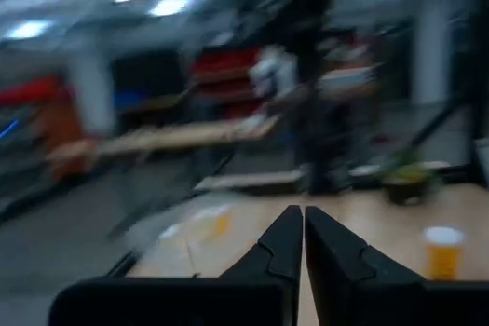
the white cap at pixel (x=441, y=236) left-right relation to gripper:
right
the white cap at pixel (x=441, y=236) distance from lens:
411 mm
